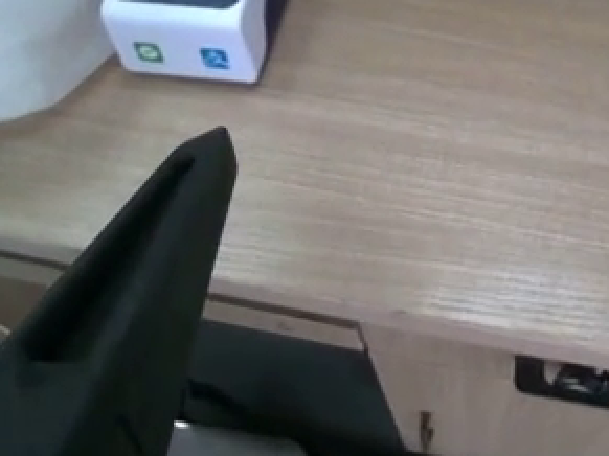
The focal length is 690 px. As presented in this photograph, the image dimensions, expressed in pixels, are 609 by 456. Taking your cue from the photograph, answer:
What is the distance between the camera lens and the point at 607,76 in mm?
429

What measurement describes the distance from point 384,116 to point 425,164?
4.6cm

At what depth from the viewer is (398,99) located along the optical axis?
44.5cm

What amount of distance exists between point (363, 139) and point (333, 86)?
4.7 centimetres

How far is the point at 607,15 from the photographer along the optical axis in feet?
1.48

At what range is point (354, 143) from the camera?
1.426 feet

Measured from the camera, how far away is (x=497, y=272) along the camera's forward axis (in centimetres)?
38.3

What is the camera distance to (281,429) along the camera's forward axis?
104.9 centimetres

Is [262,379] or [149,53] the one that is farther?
[262,379]

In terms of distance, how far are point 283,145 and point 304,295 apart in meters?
0.10

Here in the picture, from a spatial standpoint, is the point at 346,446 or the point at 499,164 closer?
the point at 499,164

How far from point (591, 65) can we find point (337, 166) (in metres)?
0.19

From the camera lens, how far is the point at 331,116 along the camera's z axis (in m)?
0.45

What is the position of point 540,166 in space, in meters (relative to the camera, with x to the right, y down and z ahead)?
(0.147, -0.038, 0.408)

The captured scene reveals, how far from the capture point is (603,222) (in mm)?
386

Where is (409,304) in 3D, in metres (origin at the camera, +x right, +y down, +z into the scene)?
(0.060, 0.043, 0.385)

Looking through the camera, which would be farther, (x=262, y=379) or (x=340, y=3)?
(x=262, y=379)

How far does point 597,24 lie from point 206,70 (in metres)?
0.27

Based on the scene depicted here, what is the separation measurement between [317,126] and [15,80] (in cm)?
18.6

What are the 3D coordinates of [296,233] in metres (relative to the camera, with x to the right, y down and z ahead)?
(-0.003, 0.003, 0.415)

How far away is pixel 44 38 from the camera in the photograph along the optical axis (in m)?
0.46
